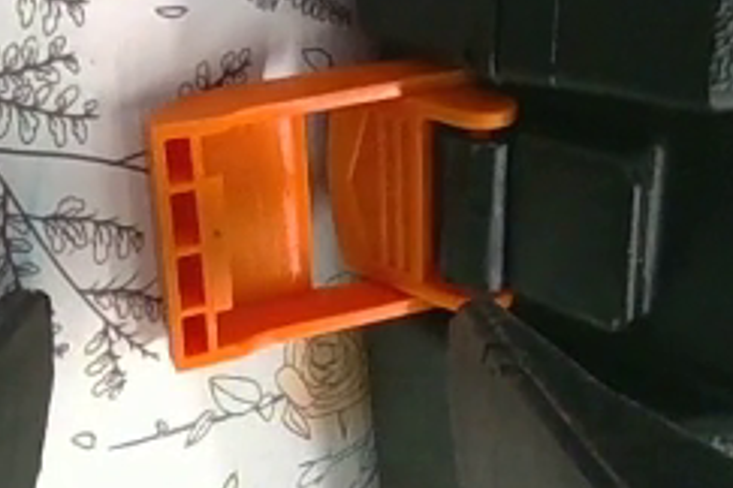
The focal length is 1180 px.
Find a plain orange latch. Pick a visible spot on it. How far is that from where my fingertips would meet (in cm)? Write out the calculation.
Where the fingertips would meet: pixel (242, 313), depth ≈ 14.9 cm
Plain orange latch: pixel (236, 143), depth ≈ 16.2 cm
Ahead = object depth − fingertip depth = 16.2 − 14.9 = 1.3 cm
Right of the fingertips ≈ -0.1 cm
Down from the fingertips ≈ -2.2 cm
Distance = √(ahead² + right² + down²) = √(1.3² + (-0.1)² + (-2.2)²) = 2.6 cm
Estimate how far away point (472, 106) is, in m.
0.156
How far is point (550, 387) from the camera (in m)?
0.108
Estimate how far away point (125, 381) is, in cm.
16.4
